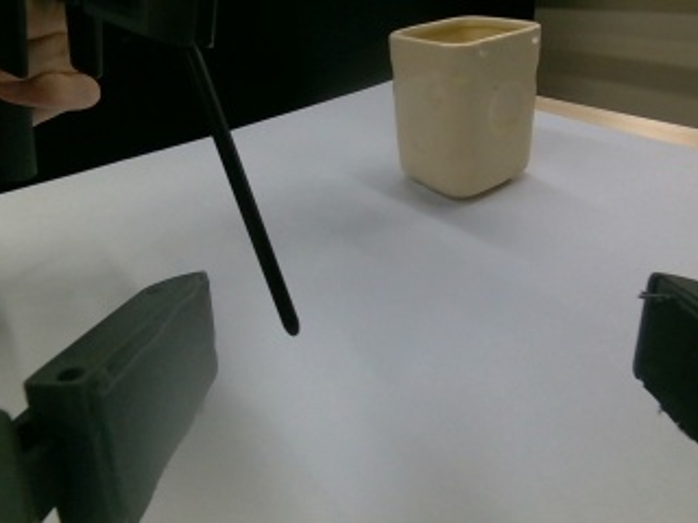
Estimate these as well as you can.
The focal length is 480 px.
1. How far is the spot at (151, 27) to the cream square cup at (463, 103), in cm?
about 20.8 cm
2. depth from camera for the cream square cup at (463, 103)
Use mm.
about 296 mm
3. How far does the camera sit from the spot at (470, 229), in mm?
about 308 mm
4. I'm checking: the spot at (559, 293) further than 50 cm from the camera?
no
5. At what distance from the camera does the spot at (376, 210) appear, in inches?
about 13.7 in
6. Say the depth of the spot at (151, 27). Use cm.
about 13.7 cm
